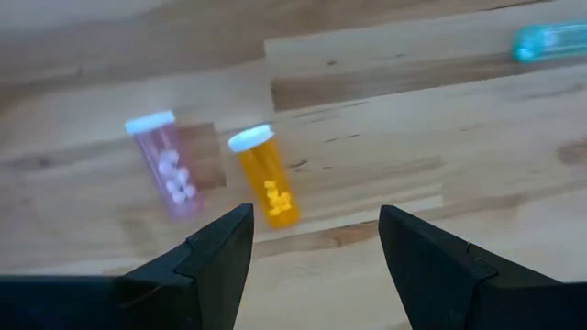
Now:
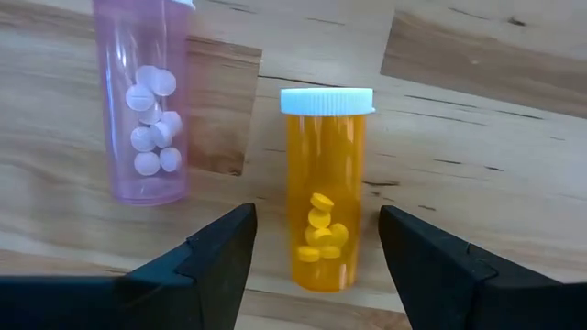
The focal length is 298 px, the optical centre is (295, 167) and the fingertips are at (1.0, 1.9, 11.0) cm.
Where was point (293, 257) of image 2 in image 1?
[266, 215]
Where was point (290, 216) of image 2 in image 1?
[256, 197]
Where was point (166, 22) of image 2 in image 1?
[163, 131]
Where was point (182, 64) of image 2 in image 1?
[178, 143]
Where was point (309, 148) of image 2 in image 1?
[251, 162]
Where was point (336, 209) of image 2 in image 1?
[278, 185]
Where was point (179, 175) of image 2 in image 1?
[196, 197]
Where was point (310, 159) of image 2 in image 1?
[254, 167]
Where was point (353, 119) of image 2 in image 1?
[266, 142]
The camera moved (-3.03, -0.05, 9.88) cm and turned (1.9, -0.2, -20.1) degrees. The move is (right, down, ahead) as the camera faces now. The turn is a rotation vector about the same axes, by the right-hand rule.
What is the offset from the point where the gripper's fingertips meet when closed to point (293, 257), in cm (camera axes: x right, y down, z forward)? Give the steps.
Same point in image 1: (266, 215)
Lens distortion: small
Corrected for the turn = (266, 215) rotated by (-1.9, 0.2, 20.1) degrees = (250, 212)
Disparity in y = 212 − 257 = -45 px
Pixels from centre = 212 − 167 = 45 px
Depth = (focal length × move down − pixels from centre × move ahead) / disparity = (298 × (-0.05) − 45 × 9.88) / (-45) = (-14.9 − 444.6) / (-45) = -459.5 / (-45) = 10.2 cm
Right of the camera = (x − centre x) × depth / focal length = (293 − 295) × 10.2 / 298 = -0.1 cm
Down from the camera = (y − centre y) × depth / focal length = (257 − 167) × 10.2 / 298 = 3.1 cm
Offset = (right, down, depth) − fingertips = (-0.1, 3.1, 10.2) − (1.0, 1.9, 11.0) = (-1.1, 1.2, -0.8) cm
Would the fingertips close on that exact spot? yes
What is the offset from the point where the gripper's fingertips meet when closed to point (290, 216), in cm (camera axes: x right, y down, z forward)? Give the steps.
Same point in image 1: (256, 197)
Lens distortion: small
Corrected for the turn = (256, 197) rotated by (-1.9, 0.2, 20.1) degrees = (247, 192)
Disparity in x = 247 − 290 = -43 px
Pixels from centre = 247 − 295 = -48 px
Depth = (focal length × move right − pixels from centre × move ahead) / disparity = (298 × (-3.03) − (-48) × 9.88) / (-43) = (-902.94 − (-474.24)) / (-43) = -428.7 / (-43) = 10.0 cm
Right of the camera = (x − centre x) × depth / focal length = (290 − 295) × 10.0 / 298 = -0.2 cm
Down from the camera = (y − centre y) × depth / focal length = (216 − 167) × 10.0 / 298 = 1.6 cm
Offset = (right, down, depth) − fingertips = (-0.2, 1.6, 10.0) − (1.0, 1.9, 11.0) = (-1.2, -0.3, -1.0) cm
Would the fingertips close on that exact spot? yes
